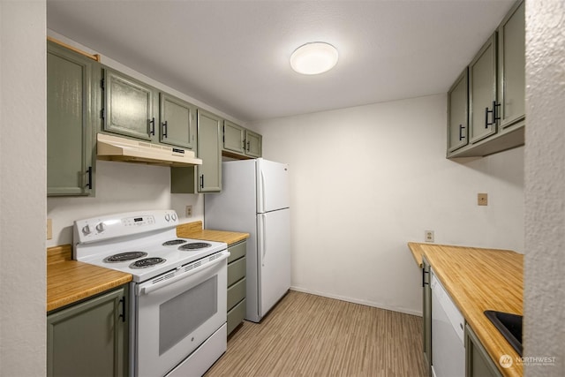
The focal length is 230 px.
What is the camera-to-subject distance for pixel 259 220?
2.44 metres

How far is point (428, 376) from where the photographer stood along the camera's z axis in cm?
169

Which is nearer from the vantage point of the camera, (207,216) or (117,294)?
(117,294)

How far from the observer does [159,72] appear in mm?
2004

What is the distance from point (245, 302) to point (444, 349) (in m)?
1.74

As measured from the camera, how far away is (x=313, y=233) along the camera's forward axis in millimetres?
3031

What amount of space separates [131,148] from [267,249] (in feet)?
5.21

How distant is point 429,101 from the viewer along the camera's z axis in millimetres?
2488

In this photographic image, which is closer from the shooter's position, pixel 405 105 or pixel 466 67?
pixel 466 67

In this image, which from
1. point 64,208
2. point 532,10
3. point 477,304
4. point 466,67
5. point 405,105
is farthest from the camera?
point 405,105

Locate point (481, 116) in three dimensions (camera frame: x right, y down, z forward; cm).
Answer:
(137, -50, 162)

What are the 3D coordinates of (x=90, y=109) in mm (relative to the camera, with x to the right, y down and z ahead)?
(-1170, -484, 1426)

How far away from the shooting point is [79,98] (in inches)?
54.2

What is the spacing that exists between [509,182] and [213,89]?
2911mm

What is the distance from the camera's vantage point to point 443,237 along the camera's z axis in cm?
241

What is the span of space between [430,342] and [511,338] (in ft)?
3.48

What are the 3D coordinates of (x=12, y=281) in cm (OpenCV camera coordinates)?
(-66, 23, 57)

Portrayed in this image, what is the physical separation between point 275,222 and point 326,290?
1148 millimetres

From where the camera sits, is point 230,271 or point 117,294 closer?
point 117,294

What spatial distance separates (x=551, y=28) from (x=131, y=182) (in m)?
2.32

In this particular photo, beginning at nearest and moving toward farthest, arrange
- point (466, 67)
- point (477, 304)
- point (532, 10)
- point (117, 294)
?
point (532, 10), point (477, 304), point (117, 294), point (466, 67)

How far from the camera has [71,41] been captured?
157 cm

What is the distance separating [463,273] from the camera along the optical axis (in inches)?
57.6
